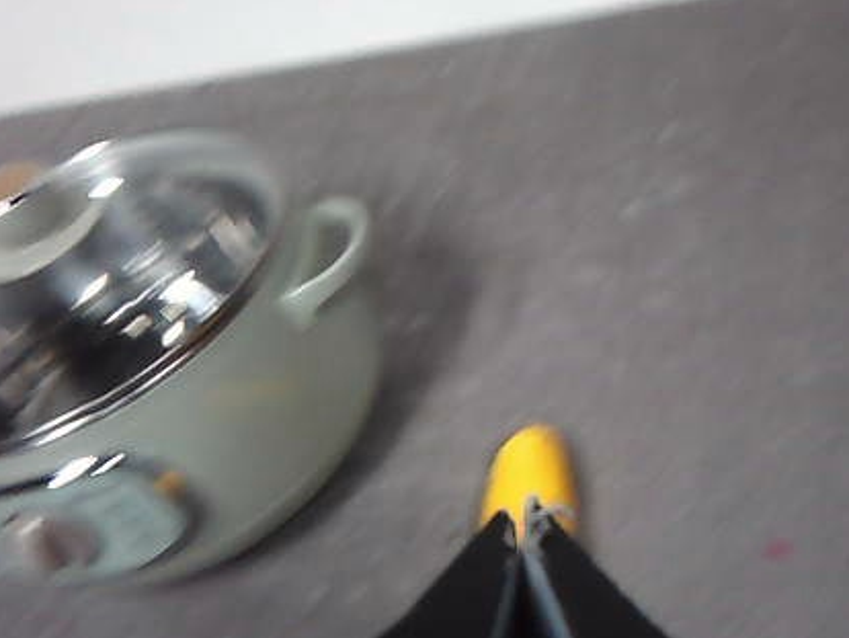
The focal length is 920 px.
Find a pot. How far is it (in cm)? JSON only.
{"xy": [156, 362], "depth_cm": 39.7}
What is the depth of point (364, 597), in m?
0.456
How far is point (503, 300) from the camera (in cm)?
57.2
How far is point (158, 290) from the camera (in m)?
0.551
